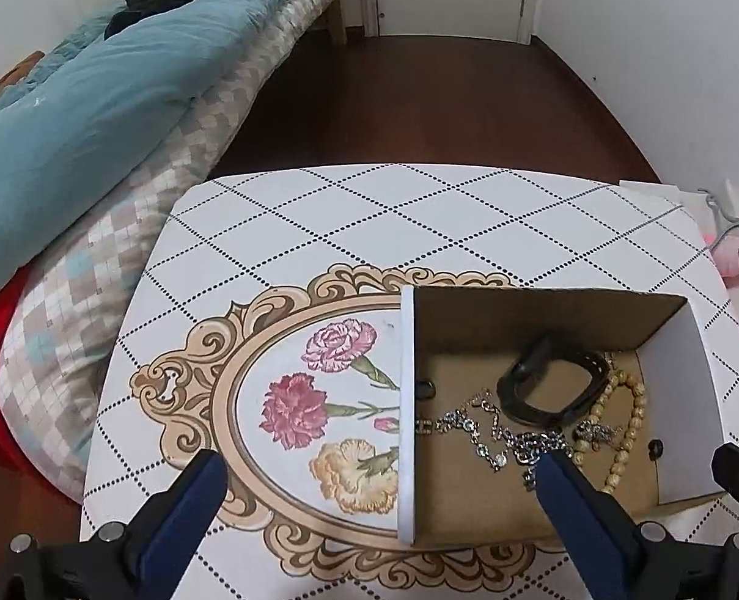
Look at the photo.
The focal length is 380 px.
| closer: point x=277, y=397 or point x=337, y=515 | Point x=337, y=515. |
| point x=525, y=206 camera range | 0.301m. |
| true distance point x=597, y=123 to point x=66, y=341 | 1.669m. |
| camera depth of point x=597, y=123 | 1.176m. |
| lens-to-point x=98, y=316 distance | 0.288m. |
